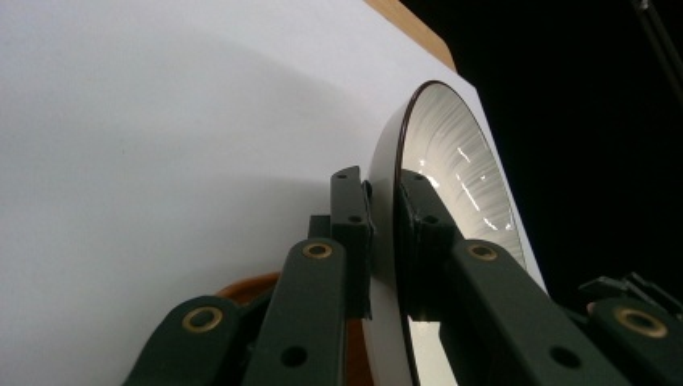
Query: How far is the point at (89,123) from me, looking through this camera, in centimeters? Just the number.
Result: 12
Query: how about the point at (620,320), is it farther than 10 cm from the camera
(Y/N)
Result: N.
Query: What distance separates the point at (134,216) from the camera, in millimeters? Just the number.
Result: 118
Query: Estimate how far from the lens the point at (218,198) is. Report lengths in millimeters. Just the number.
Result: 146
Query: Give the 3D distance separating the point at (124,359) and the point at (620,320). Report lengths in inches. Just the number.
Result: 5
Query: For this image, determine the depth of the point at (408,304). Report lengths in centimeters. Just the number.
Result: 8
